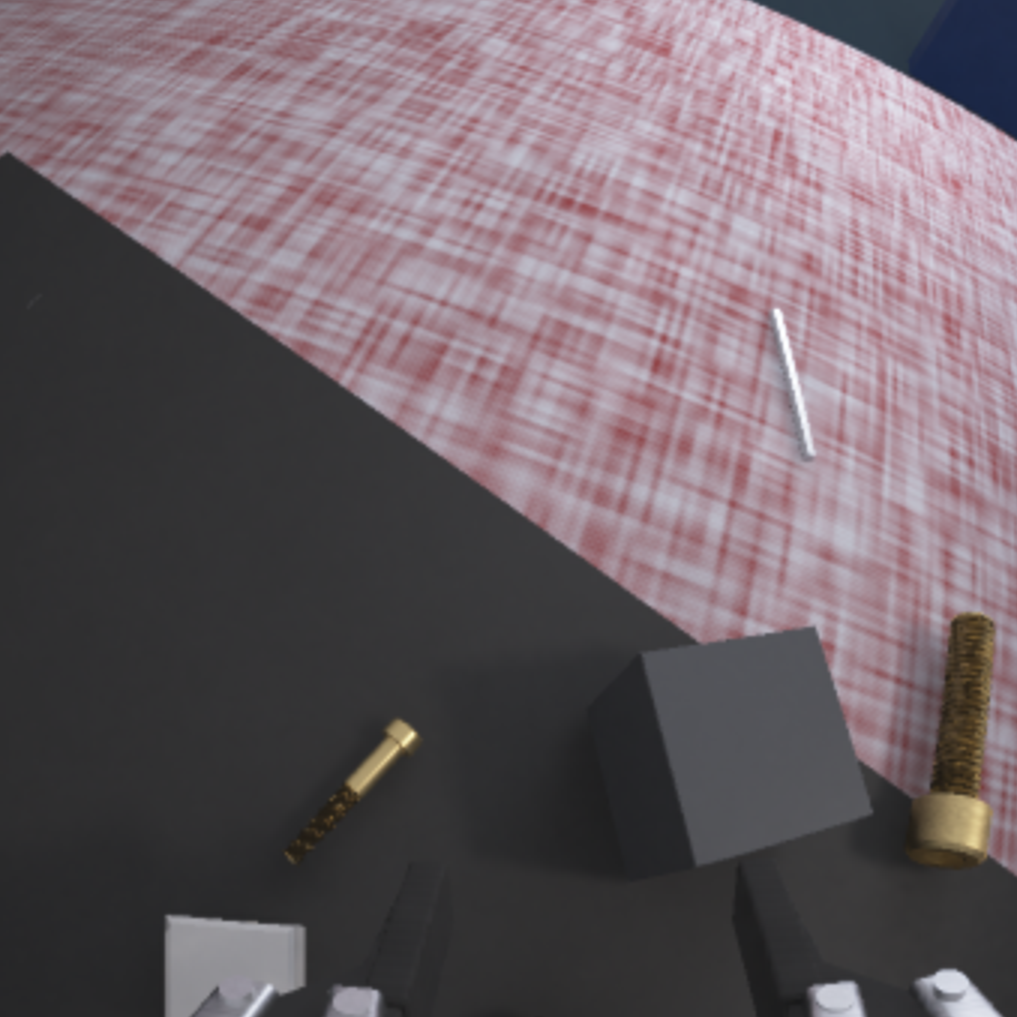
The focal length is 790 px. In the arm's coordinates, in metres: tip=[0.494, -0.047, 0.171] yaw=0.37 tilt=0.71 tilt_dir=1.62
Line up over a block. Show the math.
Block: at (724, 751)
Spot straight below the gripper: (512, 907)
Offset right in the picture ≈ 0.037 m
Offset up in the picture ≈ 0.031 m
Picture right, in the arm's axes = (cos(yaw), sin(yaw)) = (cos(0.37), sin(0.37)) = (0.932, 0.362)
Picture up, in the arm's axes = (-sin(yaw), cos(yaw)) = (-0.362, 0.932)
Move = offset right × picture right + offset up × picture up = 0.037 × (0.932, 0.362) + 0.031 × (-0.362, 0.932) = (0.023, 0.042) m
Target = tip + move = (0.494, -0.047) + (0.023, 0.042) = (0.517, -0.005) m
Length of the move = √(0.023² + 0.042²) = 0.048 m
Lined up before moving (within 0.02 m)? 0.048 ≥ 0.02, so no
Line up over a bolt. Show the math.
Bolt: at (358, 784)
Spot straight below the gripper: (512, 907)
Offset right in the picture ≈ -0.039 m
Offset up in the picture ≈ 0.027 m
Picture right, in the arm's axes = (cos(yaw), sin(yaw)) = (cos(0.37), sin(0.37)) = (0.932, 0.362)
Picture up, in the arm's axes = (-sin(yaw), cos(yaw)) = (-0.362, 0.932)
Move = offset right × picture right + offset up × picture up = -0.039 × (0.932, 0.362) + 0.027 × (-0.362, 0.932) = (-0.046, 0.011) m
Target = tip + move = (0.494, -0.047) + (-0.046, 0.011) = (0.448, -0.036) m
Length of the move = √((-0.046)² + 0.011²) = 0.047 m
Lined up before moving (within 0.02 m)? 0.047 ≥ 0.02, so no
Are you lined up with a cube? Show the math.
Cube: at (223, 955)
Spot straight below the gripper: (512, 907)
Offset right in the picture ≈ -0.064 m
Offset up in the picture ≈ -0.016 m
Picture right, in the arm's axes = (cos(yaw), sin(yaw)) = (cos(0.37), sin(0.37)) = (0.932, 0.362)
Picture up, in the arm's axes = (-sin(yaw), cos(yaw)) = (-0.362, 0.932)
Move = offset right × picture right + offset up × picture up = -0.064 × (0.932, 0.362) + (-0.016) × (-0.362, 0.932) = (-0.054, -0.038) m
Target = tip + move = (0.494, -0.047) + (-0.054, -0.038) = (0.440, -0.085) m
Length of the move = √((-0.054)² + (-0.038)²) = 0.066 m
Lined up (within 0.02 m)? 0.066 ≥ 0.02, so no
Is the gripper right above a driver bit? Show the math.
Driver bit: at (793, 388)
Spot straight below the gripper: (512, 907)
Offset right in the picture ≈ 0.095 m
Offset up in the picture ≈ 0.173 m
Picture right, in the arm's axes = (cos(yaw), sin(yaw)) = (cos(0.37), sin(0.37)) = (0.932, 0.362)
Picture up, in the arm's axes = (-sin(yaw), cos(yaw)) = (-0.362, 0.932)
Move = offset right × picture right + offset up × picture up = 0.095 × (0.932, 0.362) + 0.173 × (-0.362, 0.932) = (0.026, 0.196) m
Target = tip + move = (0.494, -0.047) + (0.026, 0.196) = (0.520, 0.149) m
Length of the move = √(0.026² + 0.196²) = 0.198 m
Lined up (within 0.02 m)? 0.198 ≥ 0.02, so no
